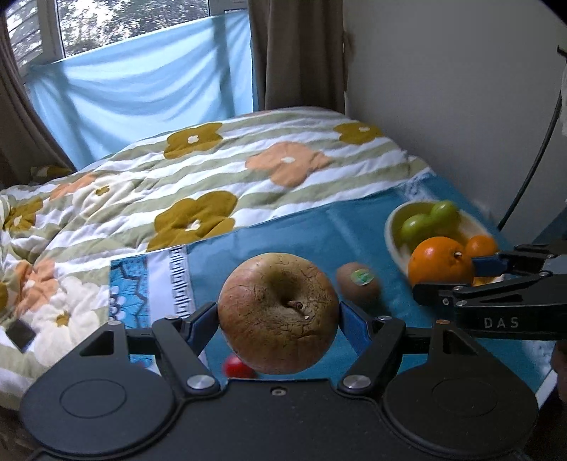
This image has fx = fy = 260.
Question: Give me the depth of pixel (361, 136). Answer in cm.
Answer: 99.6 centimeters.

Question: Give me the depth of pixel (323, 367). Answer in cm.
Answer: 25.8 centimeters.

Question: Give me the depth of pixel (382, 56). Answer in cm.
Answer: 96.5 centimeters.

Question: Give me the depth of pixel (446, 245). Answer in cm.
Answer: 17.7 centimeters.

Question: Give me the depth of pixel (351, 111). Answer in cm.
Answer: 138.4 centimeters.

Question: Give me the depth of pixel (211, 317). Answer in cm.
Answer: 12.6 centimeters.

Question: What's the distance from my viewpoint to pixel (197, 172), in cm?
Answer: 87.2 centimeters.

